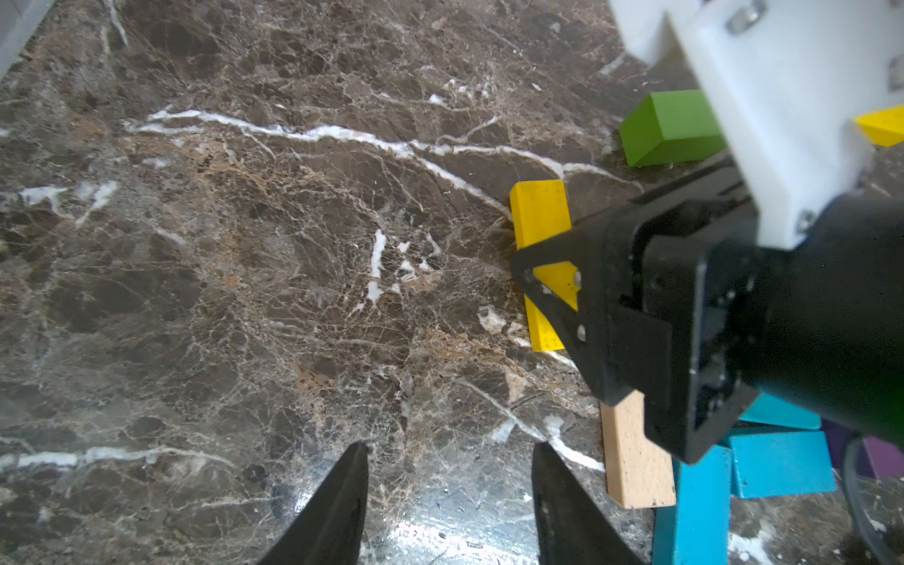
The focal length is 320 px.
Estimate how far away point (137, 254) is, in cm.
16.6
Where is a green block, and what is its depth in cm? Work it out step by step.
Location: (670, 130)
Edges: (668, 92), (675, 162)
Span in pixels = √((675 - 668)² + (162 - 92)²) = 70 px
True span ≈ 4.1 cm
Depth = focal length × true span / span in pixels = 320 × 4.1 / 70 = 18.7 cm
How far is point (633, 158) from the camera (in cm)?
20.3
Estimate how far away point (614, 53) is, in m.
0.23
